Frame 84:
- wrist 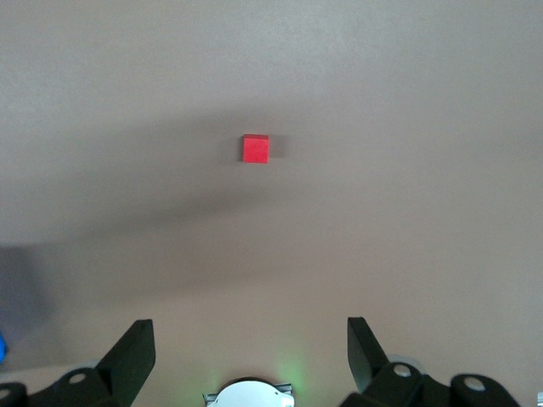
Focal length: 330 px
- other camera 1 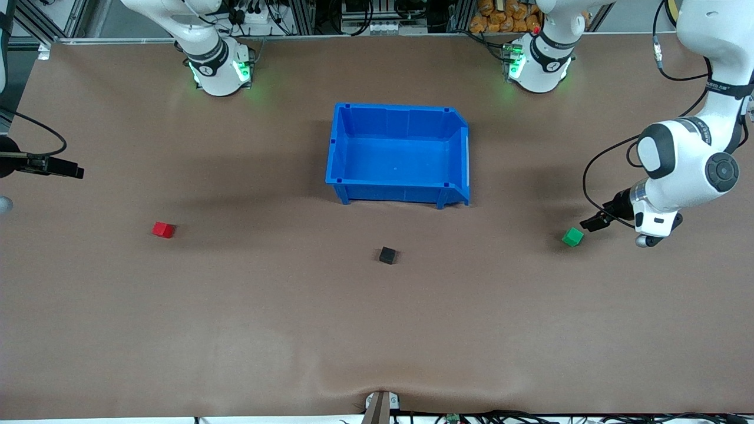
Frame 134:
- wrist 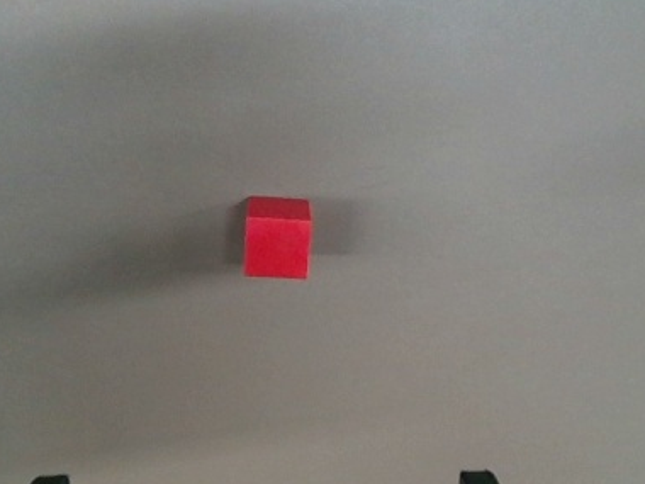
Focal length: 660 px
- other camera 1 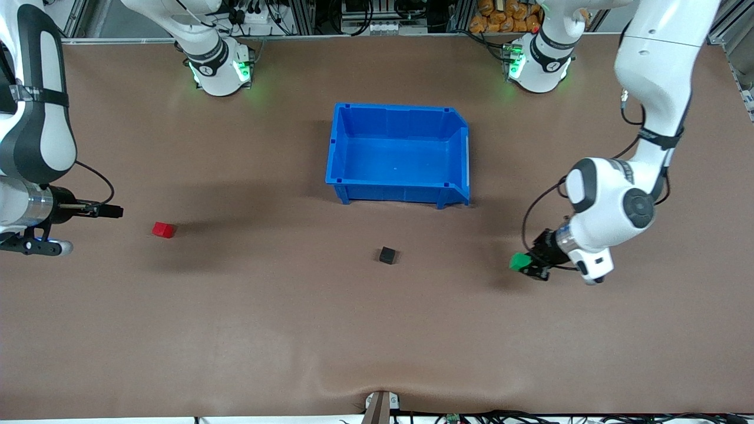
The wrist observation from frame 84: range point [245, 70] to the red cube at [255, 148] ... 10.9 cm
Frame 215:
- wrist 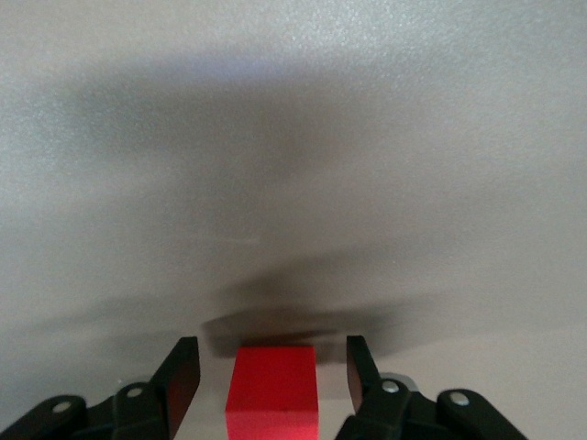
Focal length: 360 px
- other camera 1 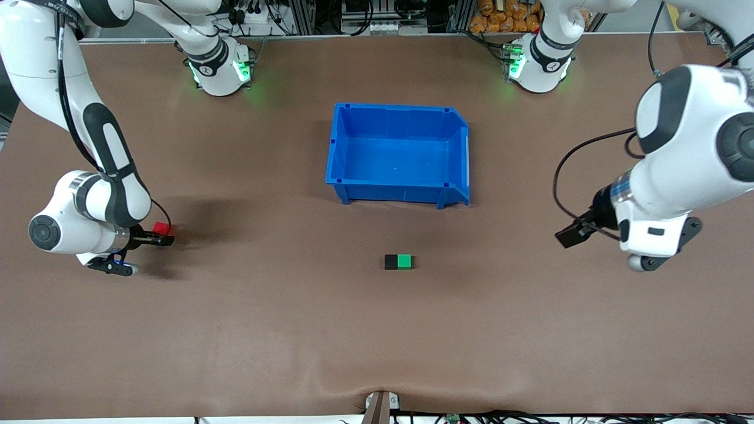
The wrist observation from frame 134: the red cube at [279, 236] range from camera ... 35.0 cm
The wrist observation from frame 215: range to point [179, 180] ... 13.1 cm
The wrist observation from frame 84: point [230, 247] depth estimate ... 55.7 cm
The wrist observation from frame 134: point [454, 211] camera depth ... 38.7 cm
